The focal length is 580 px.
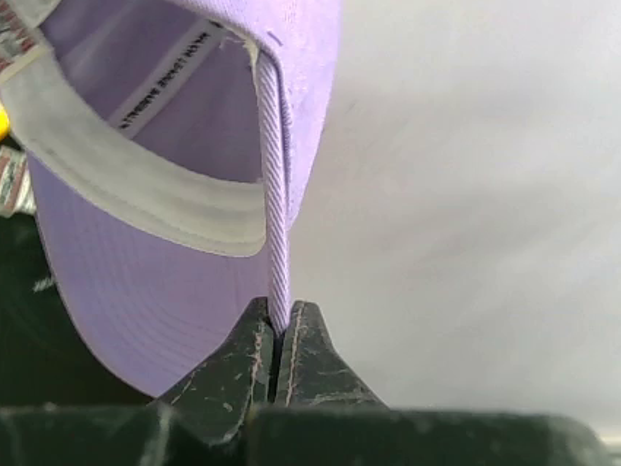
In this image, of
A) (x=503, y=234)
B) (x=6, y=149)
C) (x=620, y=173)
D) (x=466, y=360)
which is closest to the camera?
(x=6, y=149)

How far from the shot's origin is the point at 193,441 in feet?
0.13

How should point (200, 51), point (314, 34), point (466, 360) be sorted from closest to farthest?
point (314, 34) < point (200, 51) < point (466, 360)

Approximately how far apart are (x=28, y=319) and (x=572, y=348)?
54.1 centimetres

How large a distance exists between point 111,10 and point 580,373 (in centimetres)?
63.0

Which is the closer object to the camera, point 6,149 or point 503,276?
point 6,149

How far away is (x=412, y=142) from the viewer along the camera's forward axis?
562mm

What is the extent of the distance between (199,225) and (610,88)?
435 millimetres

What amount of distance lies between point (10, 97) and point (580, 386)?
653mm

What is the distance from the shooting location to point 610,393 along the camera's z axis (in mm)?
639

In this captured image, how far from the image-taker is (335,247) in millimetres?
649

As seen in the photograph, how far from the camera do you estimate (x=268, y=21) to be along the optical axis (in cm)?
10.6

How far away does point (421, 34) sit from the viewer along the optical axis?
1.679ft

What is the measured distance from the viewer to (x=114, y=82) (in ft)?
0.59

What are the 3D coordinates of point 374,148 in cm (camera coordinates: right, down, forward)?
(6.4, -8.4, 57.6)

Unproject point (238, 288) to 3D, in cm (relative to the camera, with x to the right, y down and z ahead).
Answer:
(-2.3, 1.8, 18.7)

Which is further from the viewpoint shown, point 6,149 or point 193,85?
point 6,149

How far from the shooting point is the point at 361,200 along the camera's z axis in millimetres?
609

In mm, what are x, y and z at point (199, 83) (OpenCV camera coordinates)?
(-34, -46, 179)

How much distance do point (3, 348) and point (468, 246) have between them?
43.8 centimetres

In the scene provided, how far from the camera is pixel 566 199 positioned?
0.54 metres

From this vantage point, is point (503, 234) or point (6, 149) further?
point (503, 234)

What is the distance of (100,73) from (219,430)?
0.15 m
